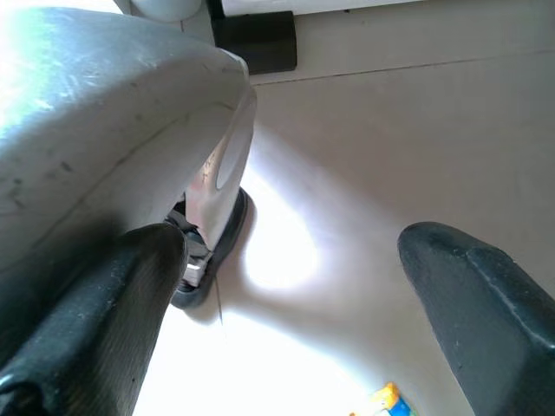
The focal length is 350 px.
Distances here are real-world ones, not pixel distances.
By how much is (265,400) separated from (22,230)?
1.749ft

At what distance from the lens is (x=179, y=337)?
0.511 m

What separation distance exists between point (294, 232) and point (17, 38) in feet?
1.537

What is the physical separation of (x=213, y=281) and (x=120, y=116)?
1.527ft

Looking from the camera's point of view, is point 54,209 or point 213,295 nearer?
point 54,209

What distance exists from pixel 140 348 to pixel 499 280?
71 millimetres

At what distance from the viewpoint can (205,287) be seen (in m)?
0.499

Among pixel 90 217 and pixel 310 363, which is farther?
pixel 310 363

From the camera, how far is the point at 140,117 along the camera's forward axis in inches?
3.29

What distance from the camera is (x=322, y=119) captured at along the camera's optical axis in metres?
0.543

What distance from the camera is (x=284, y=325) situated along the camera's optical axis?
20.46 inches

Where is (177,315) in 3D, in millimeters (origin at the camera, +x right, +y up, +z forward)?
(-145, -163, 513)

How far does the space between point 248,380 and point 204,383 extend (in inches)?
2.54

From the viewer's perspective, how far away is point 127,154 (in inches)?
3.21

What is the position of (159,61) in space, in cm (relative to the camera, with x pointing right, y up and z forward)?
(-3.1, 3.7, 9.1)

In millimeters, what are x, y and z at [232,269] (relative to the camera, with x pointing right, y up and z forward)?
(-65, -97, 525)

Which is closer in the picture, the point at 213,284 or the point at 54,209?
the point at 54,209

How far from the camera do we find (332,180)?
54.1 cm

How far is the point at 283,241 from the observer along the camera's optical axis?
0.532 meters

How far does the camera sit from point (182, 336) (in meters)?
0.512
